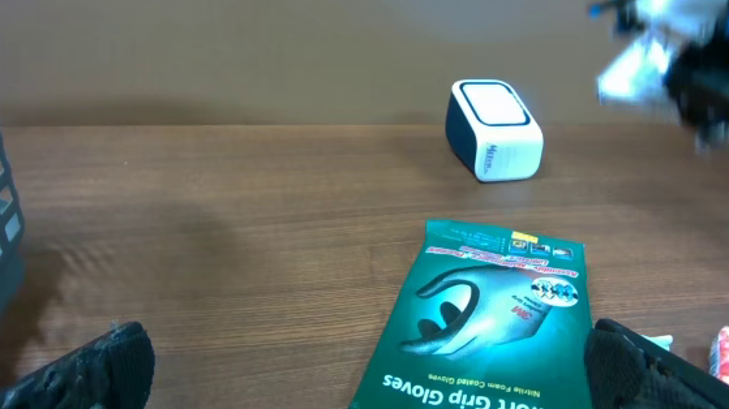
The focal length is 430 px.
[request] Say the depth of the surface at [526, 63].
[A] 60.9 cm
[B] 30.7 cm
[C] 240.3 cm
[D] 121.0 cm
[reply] A
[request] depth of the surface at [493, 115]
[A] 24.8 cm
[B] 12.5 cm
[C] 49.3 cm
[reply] C
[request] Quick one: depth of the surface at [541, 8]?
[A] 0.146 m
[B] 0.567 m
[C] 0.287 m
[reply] B
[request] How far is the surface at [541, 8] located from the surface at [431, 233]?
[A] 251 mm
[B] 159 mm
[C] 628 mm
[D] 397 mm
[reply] D
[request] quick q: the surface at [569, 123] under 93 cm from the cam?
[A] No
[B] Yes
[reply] B
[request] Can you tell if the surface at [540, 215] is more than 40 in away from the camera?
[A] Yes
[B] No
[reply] B
